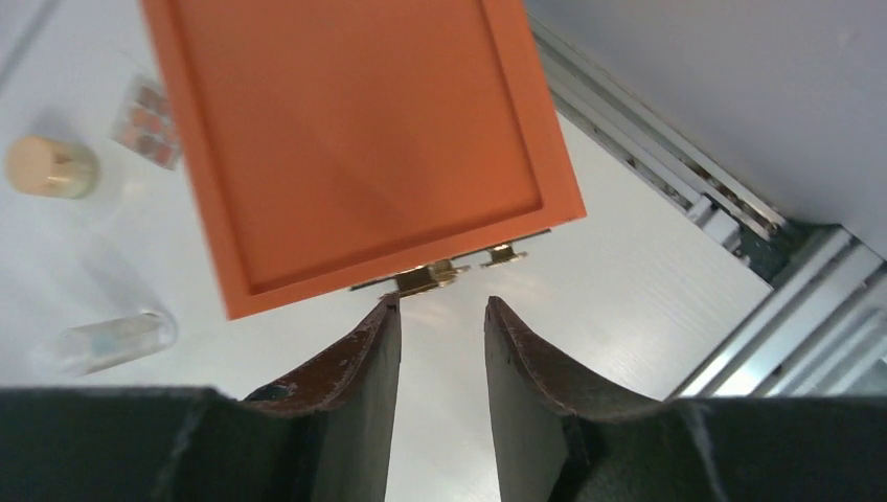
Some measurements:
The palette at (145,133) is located 44.5 cm from the end effector's fingertips.
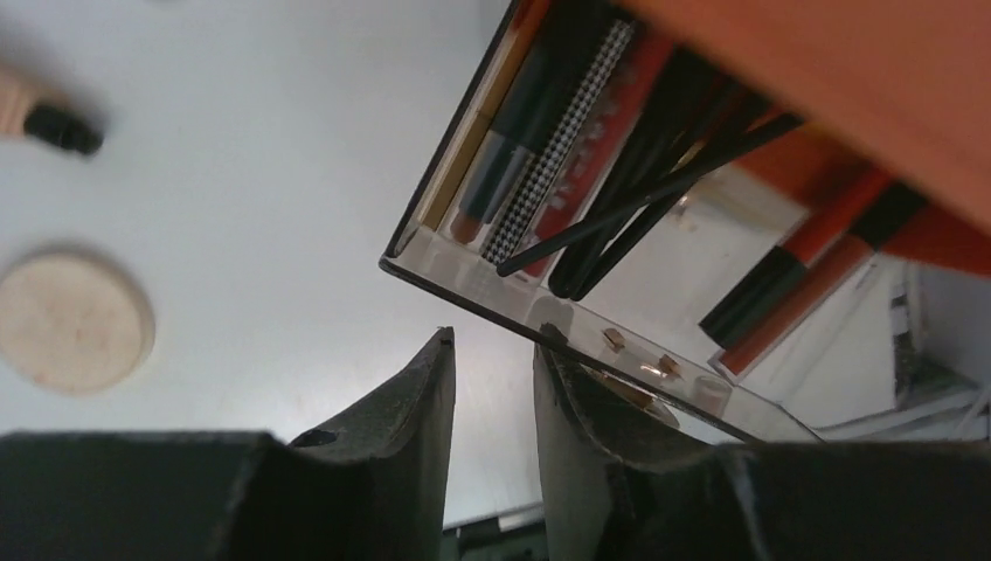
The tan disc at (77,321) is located 30.1 cm from the end effector's fingertips.
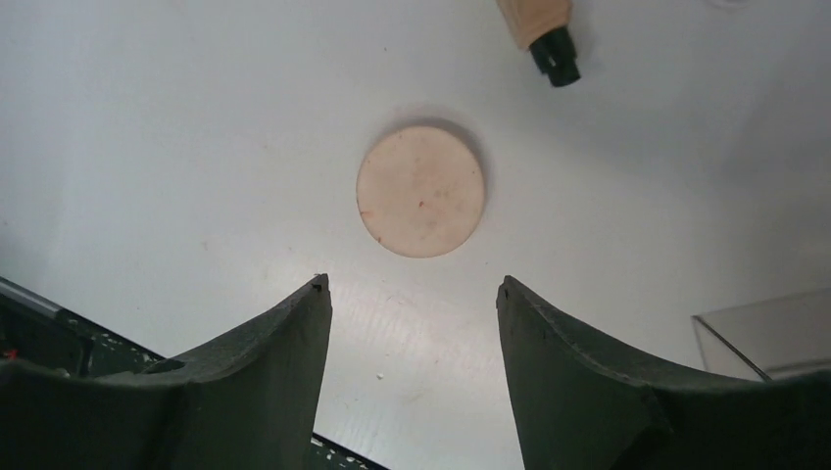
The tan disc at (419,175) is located 14.1 cm from the end effector's fingertips.
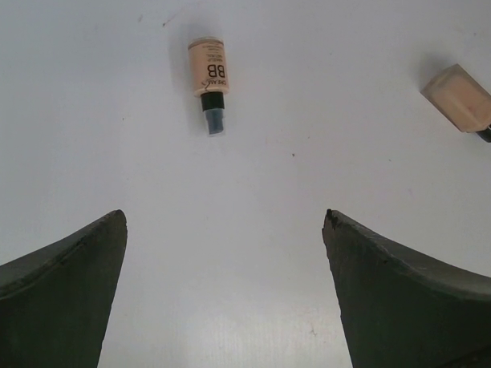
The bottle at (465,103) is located 32.7 cm from the end effector's fingertips.
